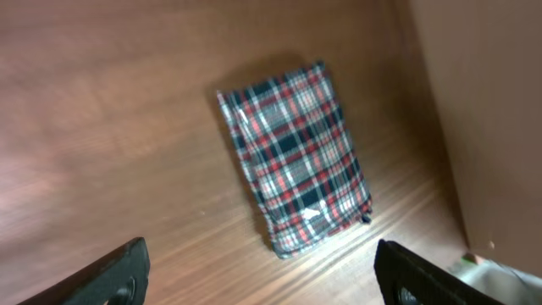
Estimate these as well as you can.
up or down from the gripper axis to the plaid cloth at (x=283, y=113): Down
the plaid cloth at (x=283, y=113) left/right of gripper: Right
